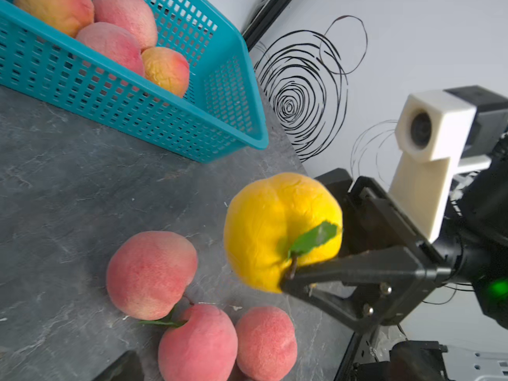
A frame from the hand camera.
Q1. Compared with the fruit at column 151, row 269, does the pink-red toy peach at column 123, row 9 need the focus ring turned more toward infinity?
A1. yes

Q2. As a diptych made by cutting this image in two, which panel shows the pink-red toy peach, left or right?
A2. left

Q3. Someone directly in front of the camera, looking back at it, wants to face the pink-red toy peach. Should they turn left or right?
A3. right

